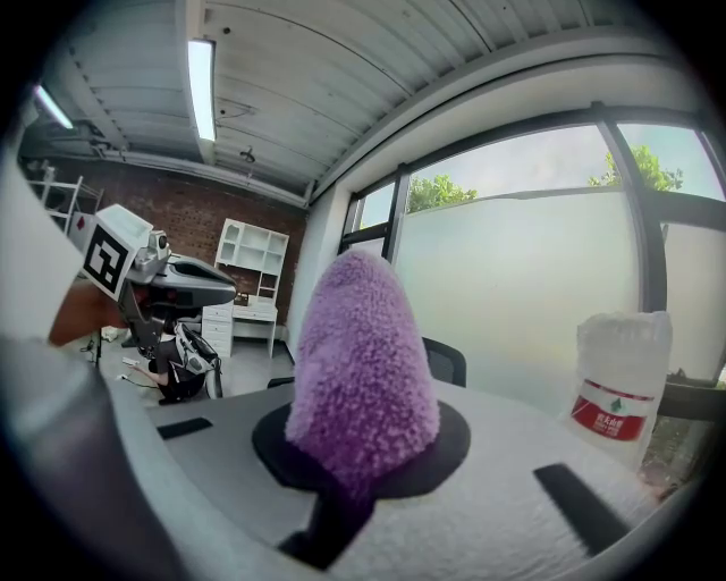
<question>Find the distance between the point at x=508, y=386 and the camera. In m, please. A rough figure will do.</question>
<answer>about 0.66 m</answer>
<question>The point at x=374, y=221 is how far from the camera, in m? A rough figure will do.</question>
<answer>about 1.98 m</answer>
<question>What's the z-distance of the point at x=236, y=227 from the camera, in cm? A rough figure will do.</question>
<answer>about 217 cm</answer>
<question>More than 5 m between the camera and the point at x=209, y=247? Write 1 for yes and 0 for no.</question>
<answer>0</answer>
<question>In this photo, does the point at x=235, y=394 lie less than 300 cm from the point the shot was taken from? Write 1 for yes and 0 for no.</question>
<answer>1</answer>
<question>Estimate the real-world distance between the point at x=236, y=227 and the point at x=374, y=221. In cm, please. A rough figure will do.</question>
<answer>about 209 cm</answer>
